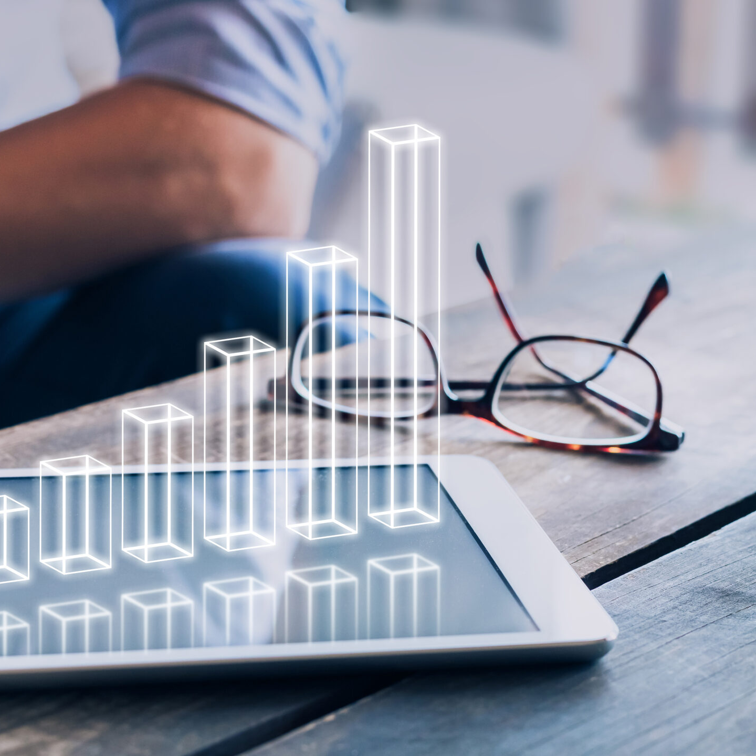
When you look at this picture and think about how far things are from the camera, which would you say is nearer, the eyeglass frame or the white tablet?
white tablet
How long is it, the eyeglass frame (cm)? Round it. Leave out the unit.
12
Could you tell me how long the eyeglasses is in the real world (cm)? Round it. Leave out the unit.
13
I'd like the distance from the camera to the eyeglasses. Measure in cm. Round it. Leave out the unit.
52
